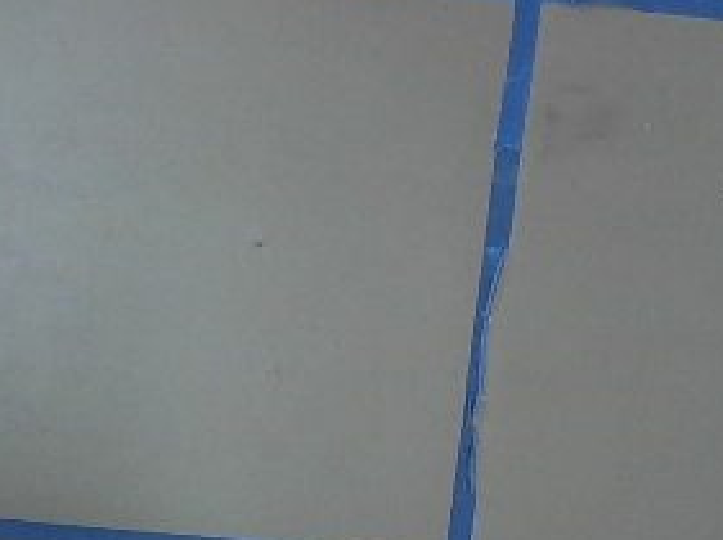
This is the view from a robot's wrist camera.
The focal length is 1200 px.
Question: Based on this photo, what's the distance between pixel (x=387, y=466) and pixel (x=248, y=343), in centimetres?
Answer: approx. 7.5 centimetres

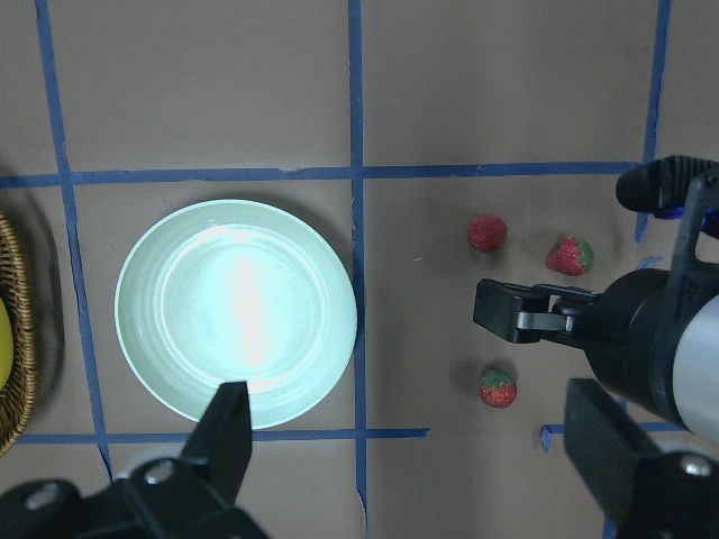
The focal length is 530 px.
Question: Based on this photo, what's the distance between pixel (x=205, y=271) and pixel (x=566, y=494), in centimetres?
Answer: approx. 39.3 centimetres

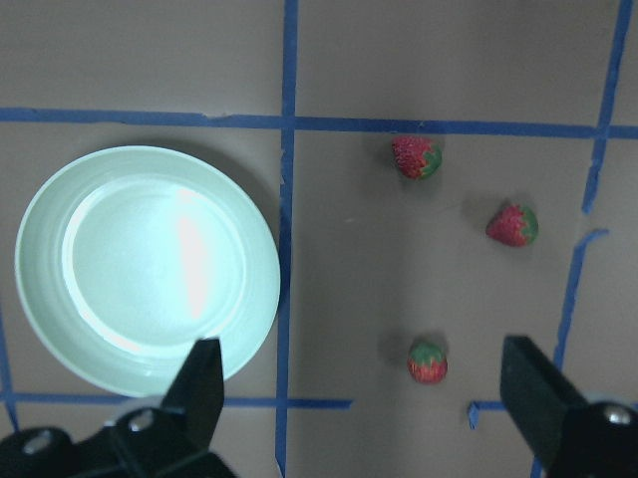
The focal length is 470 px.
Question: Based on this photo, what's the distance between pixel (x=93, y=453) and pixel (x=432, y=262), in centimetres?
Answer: approx. 31.3 centimetres

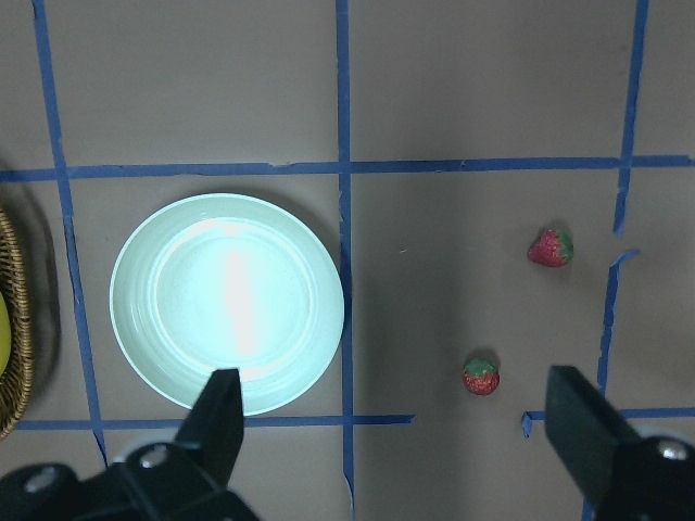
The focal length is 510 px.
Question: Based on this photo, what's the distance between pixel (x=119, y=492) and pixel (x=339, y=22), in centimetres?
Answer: approx. 38.8 centimetres

